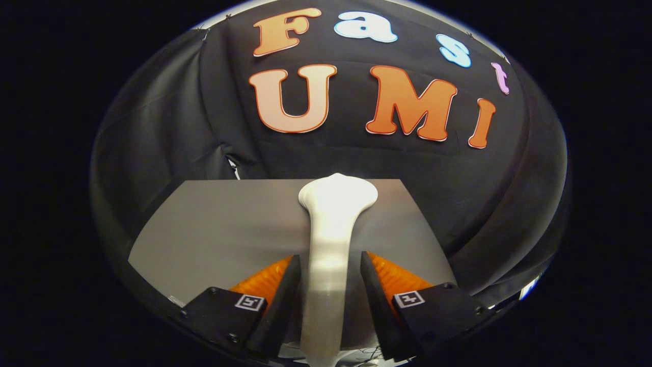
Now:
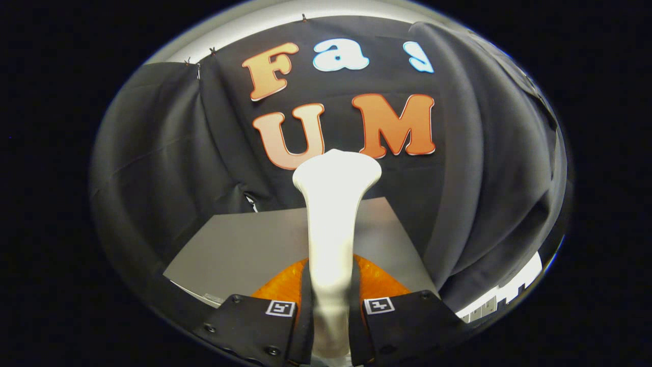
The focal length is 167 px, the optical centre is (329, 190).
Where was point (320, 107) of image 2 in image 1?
[332, 69]
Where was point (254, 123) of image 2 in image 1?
[251, 79]
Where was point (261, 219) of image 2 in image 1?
[243, 188]
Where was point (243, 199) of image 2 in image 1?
[224, 162]
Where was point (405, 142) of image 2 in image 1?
[418, 124]
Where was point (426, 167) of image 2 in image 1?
[434, 154]
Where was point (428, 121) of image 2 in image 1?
[447, 108]
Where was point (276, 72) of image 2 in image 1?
[289, 31]
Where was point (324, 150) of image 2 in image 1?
[326, 115]
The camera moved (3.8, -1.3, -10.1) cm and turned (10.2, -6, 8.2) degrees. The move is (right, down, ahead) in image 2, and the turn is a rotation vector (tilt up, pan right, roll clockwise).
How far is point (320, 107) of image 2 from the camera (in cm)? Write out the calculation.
Match in image 1: (332, 69)
Lens distortion: too large to triangulate
Depth ~ 65.3 cm
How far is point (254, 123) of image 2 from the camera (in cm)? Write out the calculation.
Match in image 1: (251, 79)
Lens distortion: too large to triangulate
Depth ~ 73.8 cm
